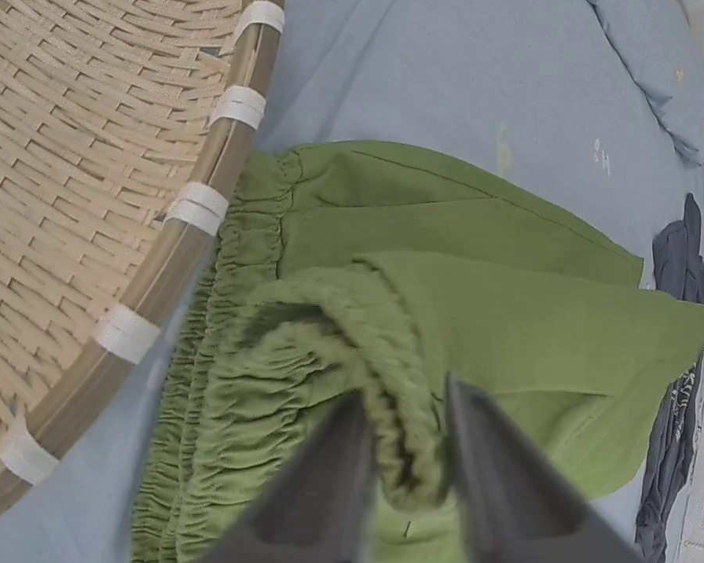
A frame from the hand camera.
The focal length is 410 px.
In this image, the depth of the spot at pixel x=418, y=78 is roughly 22.2 centimetres.
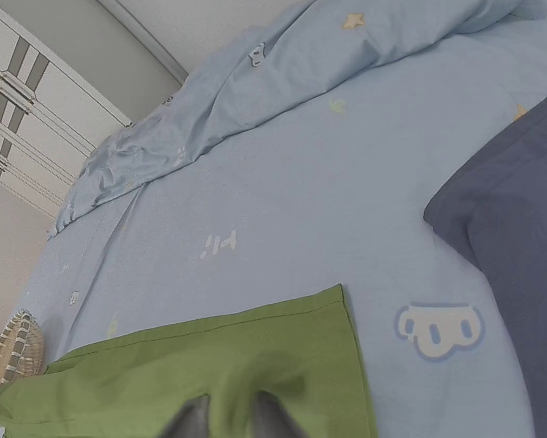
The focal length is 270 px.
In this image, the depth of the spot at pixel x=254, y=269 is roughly 25.4 centimetres.
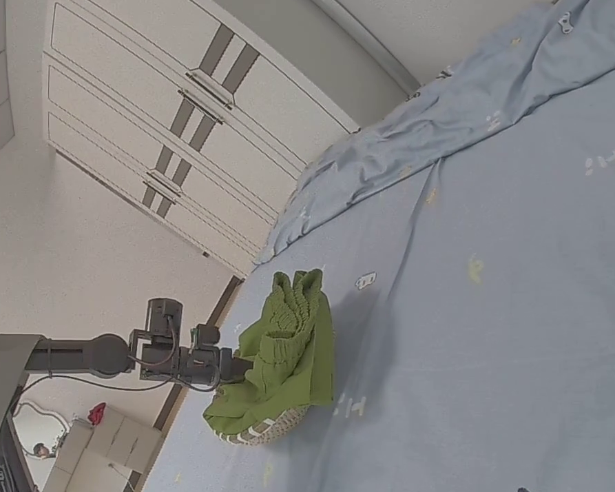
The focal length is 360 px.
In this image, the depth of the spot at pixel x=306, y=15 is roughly 146.3 centimetres.
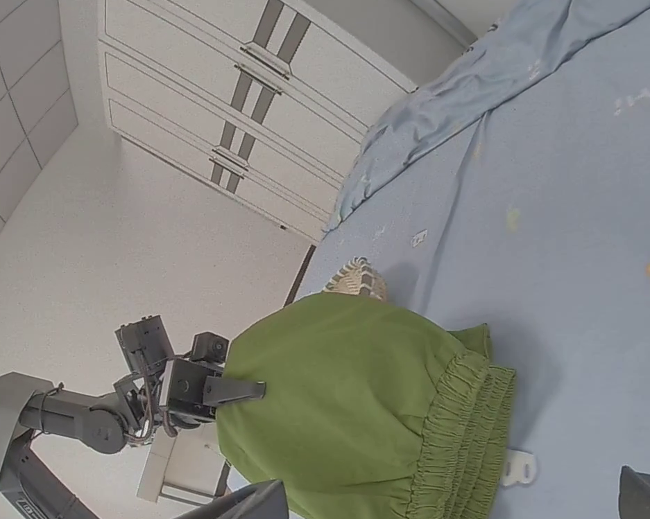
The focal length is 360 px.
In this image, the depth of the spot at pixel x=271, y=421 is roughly 30.4 centimetres.
